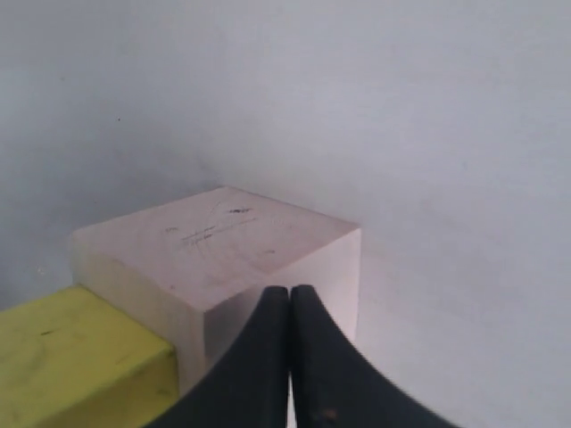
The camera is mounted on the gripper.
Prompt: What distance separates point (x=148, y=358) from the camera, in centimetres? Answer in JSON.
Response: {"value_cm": 12.3}

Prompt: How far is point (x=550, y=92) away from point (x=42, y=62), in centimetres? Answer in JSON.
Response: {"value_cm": 33.4}

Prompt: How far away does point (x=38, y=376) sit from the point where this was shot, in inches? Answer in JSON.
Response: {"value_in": 4.6}

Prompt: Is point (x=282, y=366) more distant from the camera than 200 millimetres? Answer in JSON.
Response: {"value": false}

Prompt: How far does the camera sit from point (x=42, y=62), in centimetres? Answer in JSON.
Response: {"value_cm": 32.9}

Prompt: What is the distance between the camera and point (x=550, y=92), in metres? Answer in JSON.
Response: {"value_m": 0.121}

